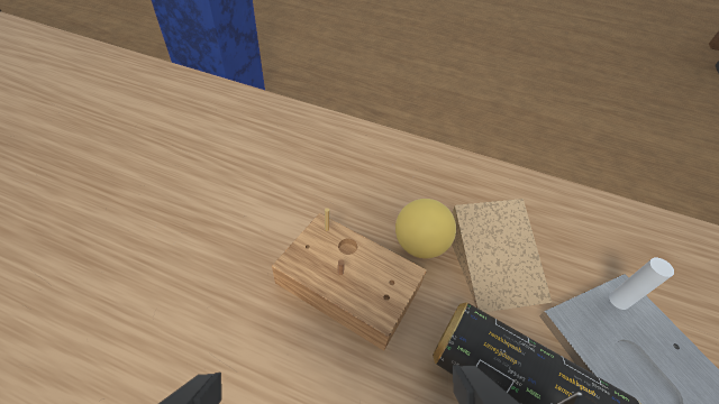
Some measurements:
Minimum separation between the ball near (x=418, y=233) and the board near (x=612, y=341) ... 96 mm
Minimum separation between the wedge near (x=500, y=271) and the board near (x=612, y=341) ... 6 mm
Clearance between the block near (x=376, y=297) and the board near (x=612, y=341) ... 108 mm
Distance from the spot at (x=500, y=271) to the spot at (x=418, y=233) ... 89 mm
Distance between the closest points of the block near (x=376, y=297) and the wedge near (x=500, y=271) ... 45 mm
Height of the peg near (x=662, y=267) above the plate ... 58 mm
